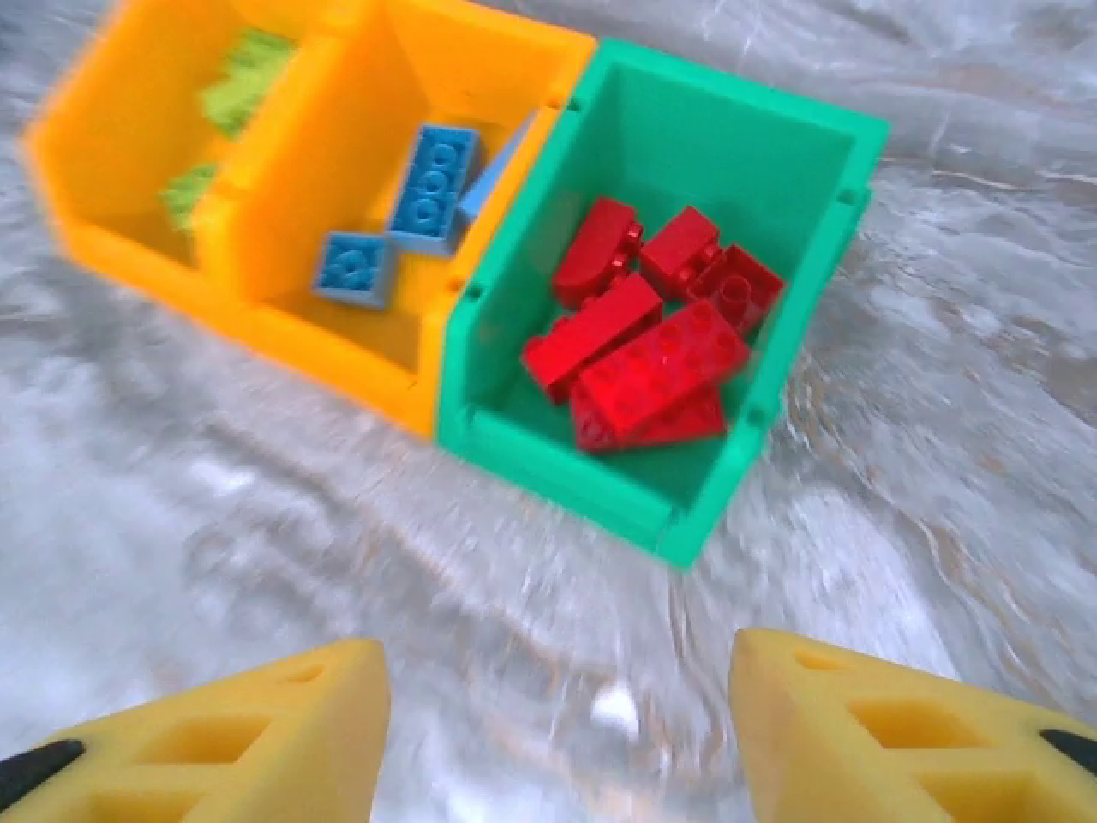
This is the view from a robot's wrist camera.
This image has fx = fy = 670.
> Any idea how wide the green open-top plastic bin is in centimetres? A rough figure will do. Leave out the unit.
12
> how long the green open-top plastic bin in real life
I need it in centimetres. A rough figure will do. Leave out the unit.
18
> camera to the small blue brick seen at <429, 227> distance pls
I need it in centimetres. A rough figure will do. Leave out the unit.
33
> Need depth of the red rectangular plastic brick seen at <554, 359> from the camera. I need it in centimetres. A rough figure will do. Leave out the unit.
29
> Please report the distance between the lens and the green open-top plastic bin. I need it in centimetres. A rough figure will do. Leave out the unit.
29
